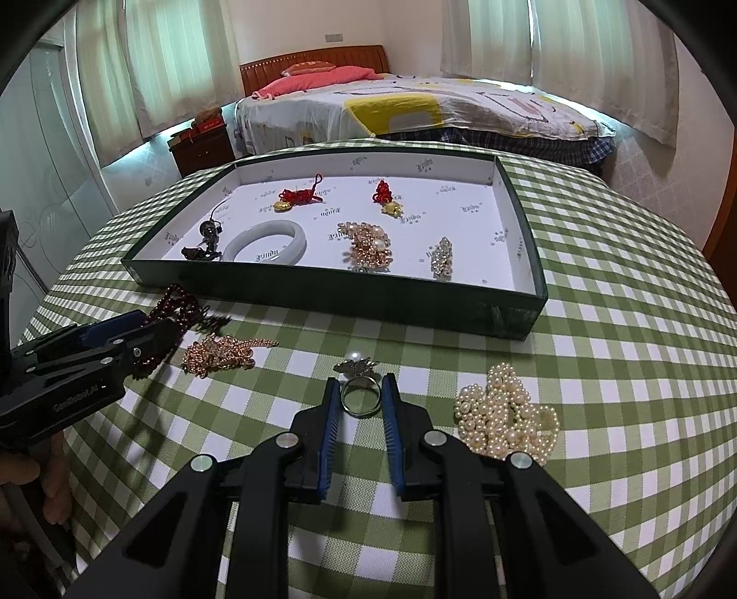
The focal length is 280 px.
The distance between the lens and point <333, 393> is 10.7 cm.
Comparing how far point <474, 193> and point <486, 485> are from the camera, the farther is point <474, 193>.
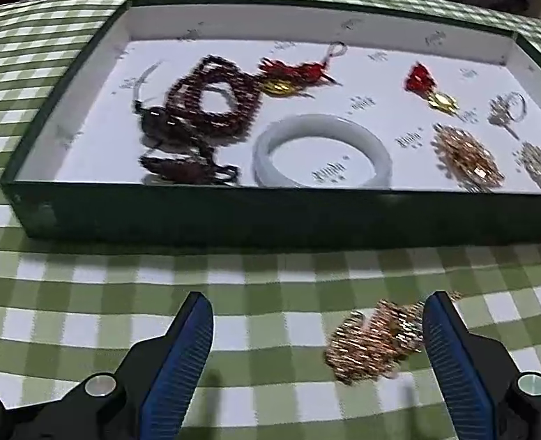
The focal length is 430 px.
The distance between the lens and point <414, 120> is 25.1 cm.
Comparing how far point <72, 307> and point <238, 115> are from the camera, the farther is point <238, 115>.
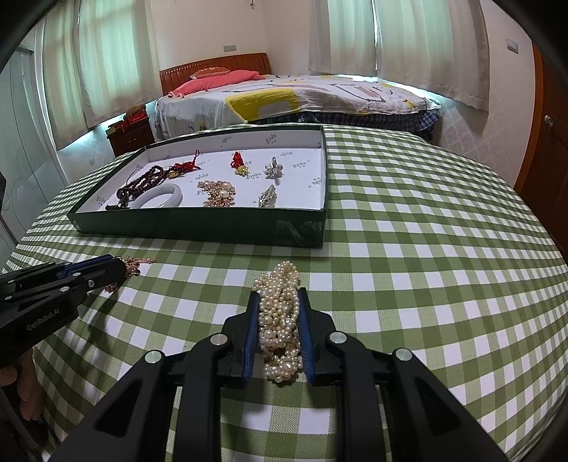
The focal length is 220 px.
The distance between the lens and point <451, 163> is 27.4 cm.
Comparing how far point <405, 205> and point <273, 393> are from the camera, the farther is point <405, 205>.
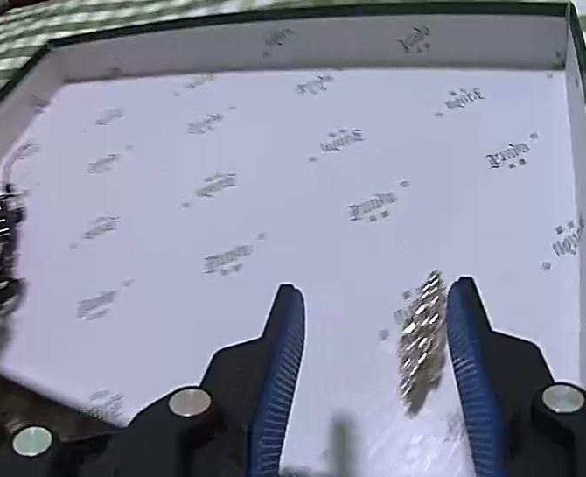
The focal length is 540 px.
The distance between the lens and point <530, 319> is 15.8 cm.
